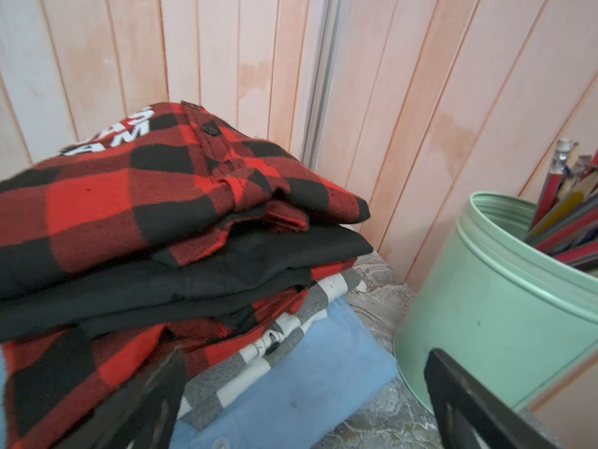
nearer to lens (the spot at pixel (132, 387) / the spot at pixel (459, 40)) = the spot at pixel (132, 387)
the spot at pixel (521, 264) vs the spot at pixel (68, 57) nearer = the spot at pixel (521, 264)
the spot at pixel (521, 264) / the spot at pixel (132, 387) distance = 19.2 cm
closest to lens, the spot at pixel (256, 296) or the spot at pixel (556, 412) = the spot at pixel (256, 296)
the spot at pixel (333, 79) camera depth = 52.3 cm
